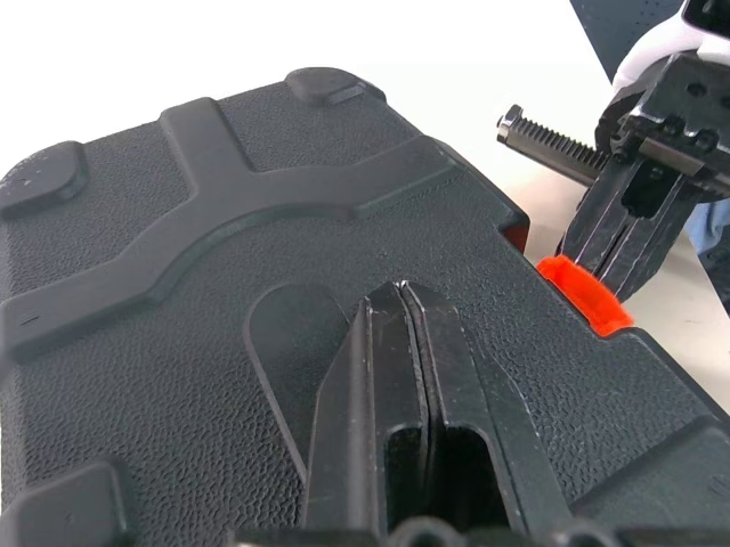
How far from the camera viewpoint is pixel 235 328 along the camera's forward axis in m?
0.102

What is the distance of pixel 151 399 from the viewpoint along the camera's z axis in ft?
0.309

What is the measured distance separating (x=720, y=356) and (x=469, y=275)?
100 mm

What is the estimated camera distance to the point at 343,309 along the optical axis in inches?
4.17

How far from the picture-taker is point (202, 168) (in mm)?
137

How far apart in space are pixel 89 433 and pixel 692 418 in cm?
12.4

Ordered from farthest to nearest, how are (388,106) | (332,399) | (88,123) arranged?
(88,123) → (388,106) → (332,399)

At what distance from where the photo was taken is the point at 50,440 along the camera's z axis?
93 millimetres

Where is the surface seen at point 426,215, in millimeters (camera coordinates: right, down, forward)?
(18, -17, 127)

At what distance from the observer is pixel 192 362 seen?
3.85 inches

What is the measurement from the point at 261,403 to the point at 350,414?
0.123 ft

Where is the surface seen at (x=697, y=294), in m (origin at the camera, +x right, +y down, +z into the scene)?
(0.122, 0.006, 0.162)

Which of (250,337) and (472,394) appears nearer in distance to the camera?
(472,394)

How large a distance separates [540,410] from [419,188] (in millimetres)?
69

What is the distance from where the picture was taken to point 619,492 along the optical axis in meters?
0.083

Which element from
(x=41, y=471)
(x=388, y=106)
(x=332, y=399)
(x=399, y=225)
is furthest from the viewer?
(x=388, y=106)

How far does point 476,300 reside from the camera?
11.0 centimetres

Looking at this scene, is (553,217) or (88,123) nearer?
(553,217)

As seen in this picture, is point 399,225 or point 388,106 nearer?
point 399,225

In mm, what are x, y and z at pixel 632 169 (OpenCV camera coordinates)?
(85, -34, 141)

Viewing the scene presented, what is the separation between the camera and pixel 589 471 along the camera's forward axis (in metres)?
0.086

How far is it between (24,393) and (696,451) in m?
0.139
